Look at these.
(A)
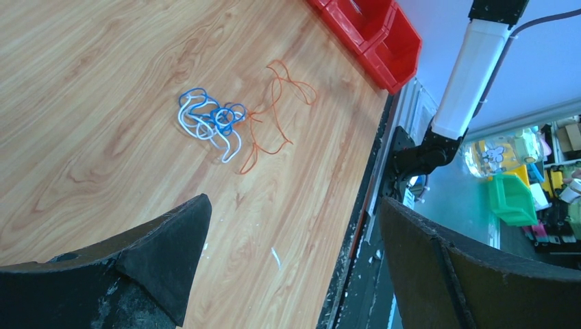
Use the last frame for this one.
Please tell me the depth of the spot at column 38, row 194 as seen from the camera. The depth is 278 mm.
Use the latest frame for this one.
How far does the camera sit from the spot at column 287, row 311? It's roughly 416 mm from the lens.
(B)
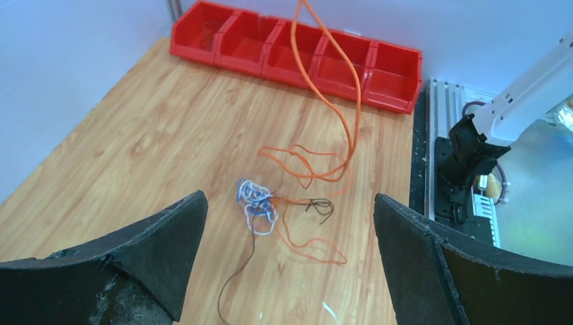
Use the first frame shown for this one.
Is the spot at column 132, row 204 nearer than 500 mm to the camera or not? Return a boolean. True
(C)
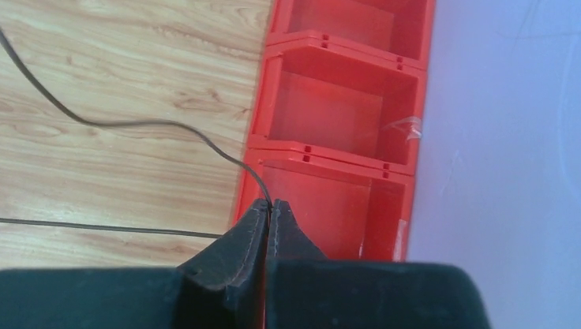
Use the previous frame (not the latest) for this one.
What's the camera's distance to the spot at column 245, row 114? It's roughly 664 mm from the lens.
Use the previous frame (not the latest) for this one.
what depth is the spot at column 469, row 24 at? Maybe 652 mm.
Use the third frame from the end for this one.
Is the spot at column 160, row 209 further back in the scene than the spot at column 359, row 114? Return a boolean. False
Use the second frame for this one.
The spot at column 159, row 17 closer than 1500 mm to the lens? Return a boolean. True
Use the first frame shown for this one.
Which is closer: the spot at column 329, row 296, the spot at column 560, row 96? Closer: the spot at column 329, row 296
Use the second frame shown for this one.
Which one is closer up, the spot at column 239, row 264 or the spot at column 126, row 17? The spot at column 239, row 264 is in front.
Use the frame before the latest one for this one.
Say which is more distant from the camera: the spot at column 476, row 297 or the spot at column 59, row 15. My answer is the spot at column 59, row 15.
